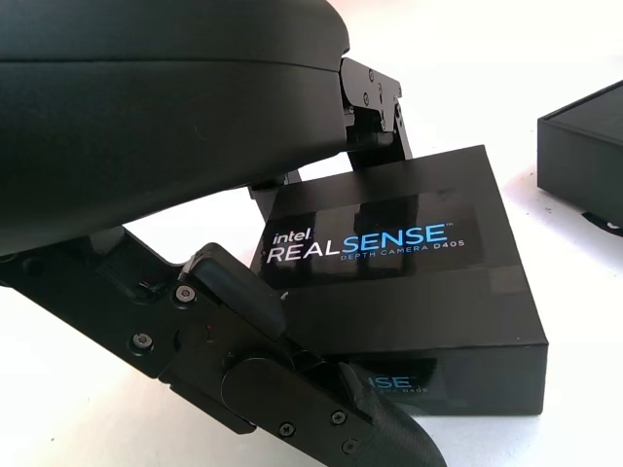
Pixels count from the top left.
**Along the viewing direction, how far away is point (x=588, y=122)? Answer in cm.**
Estimated at 12.4 cm.

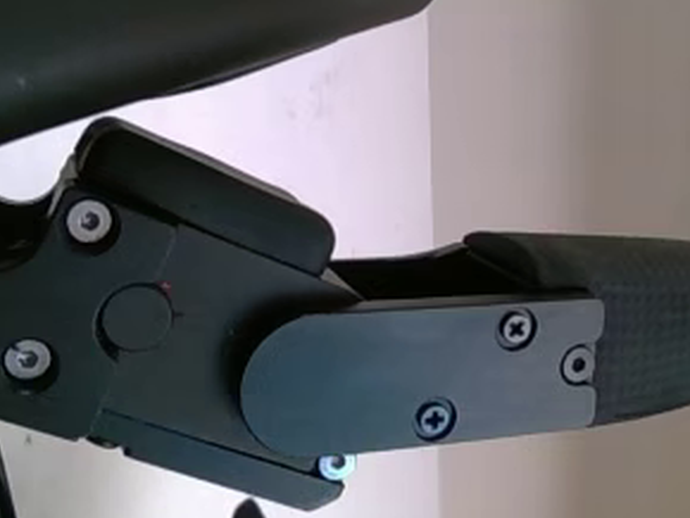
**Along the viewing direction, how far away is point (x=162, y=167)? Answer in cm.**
Estimated at 8.1 cm.

